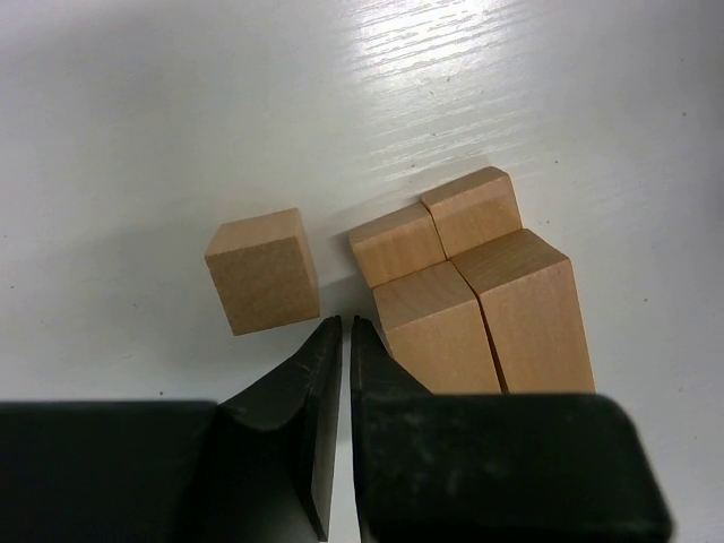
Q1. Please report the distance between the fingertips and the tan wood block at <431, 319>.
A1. 4.5 centimeters

